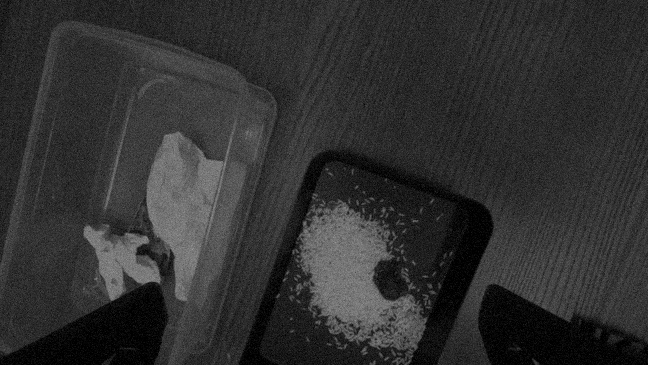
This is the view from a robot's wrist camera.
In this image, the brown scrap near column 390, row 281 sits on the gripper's right.
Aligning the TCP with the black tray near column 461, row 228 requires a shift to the right.
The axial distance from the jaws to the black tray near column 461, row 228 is 22.7 cm.
